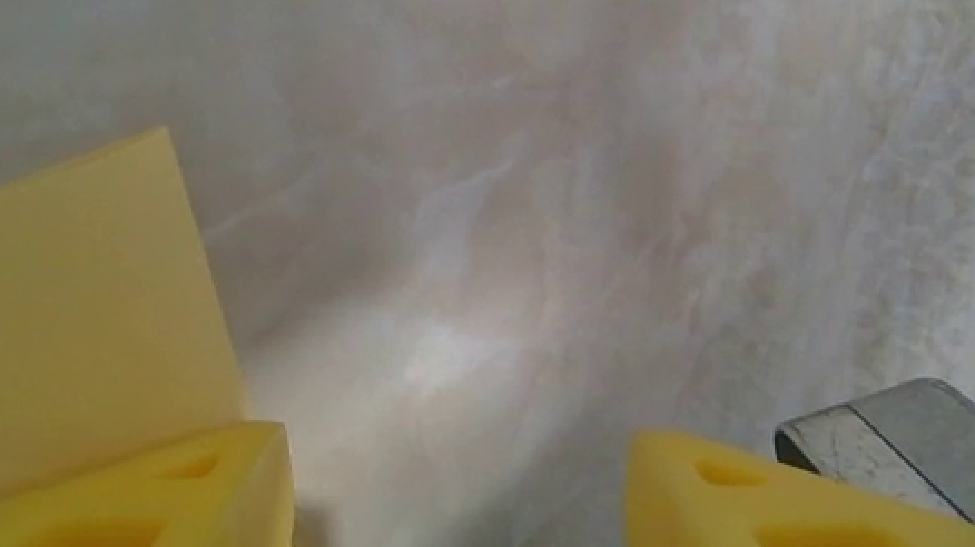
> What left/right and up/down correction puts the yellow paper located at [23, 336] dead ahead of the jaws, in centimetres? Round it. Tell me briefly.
Adjust 4 centimetres left and 2 centimetres up.
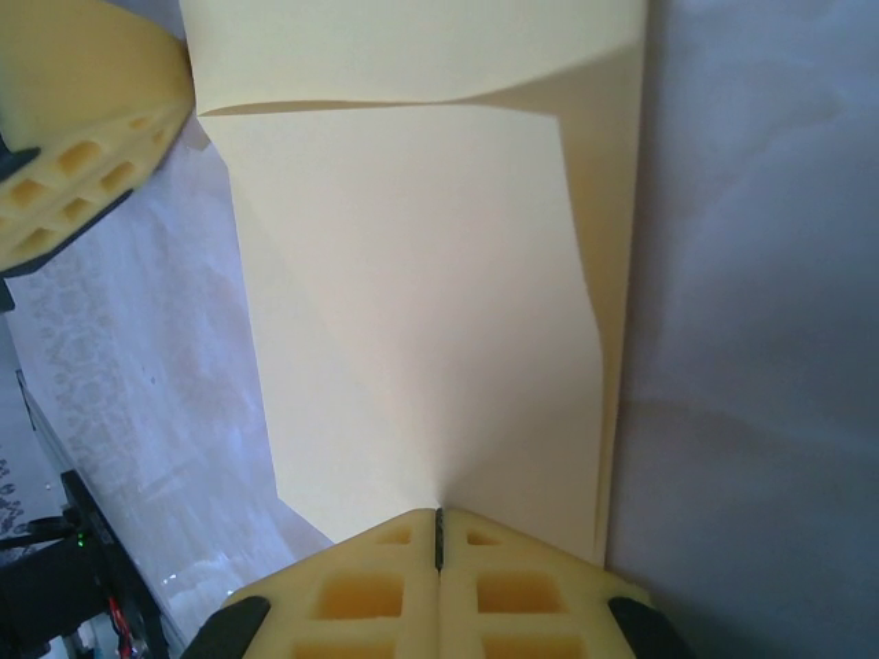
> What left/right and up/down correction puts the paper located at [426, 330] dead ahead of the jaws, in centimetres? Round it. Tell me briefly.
Adjust 0 centimetres left and 4 centimetres up.
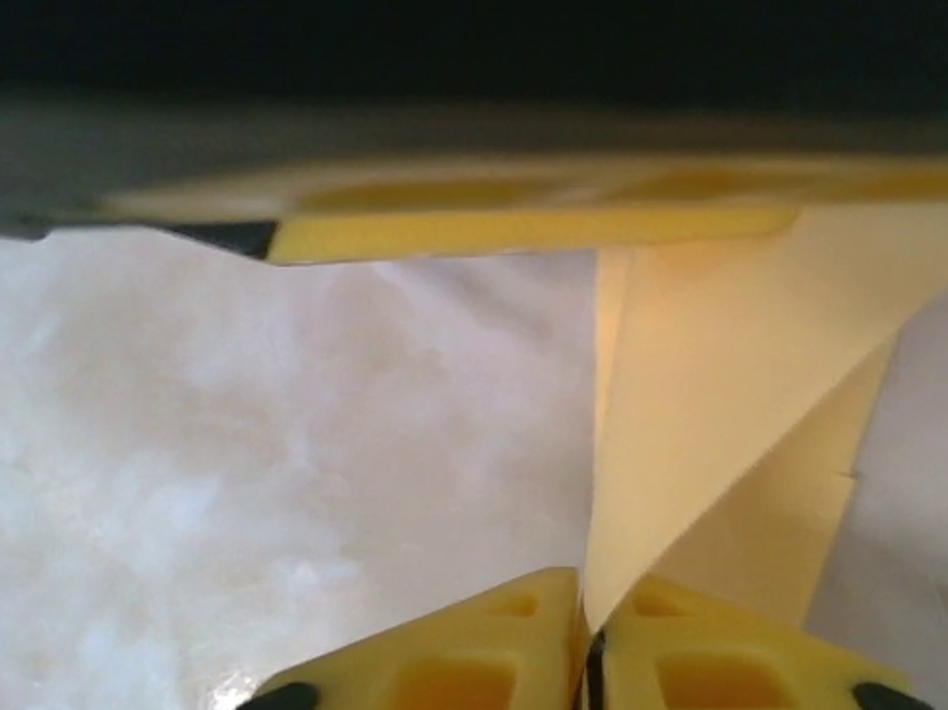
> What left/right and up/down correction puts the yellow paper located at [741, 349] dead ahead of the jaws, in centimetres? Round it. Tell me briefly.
Adjust 2 centimetres right and 3 centimetres up.
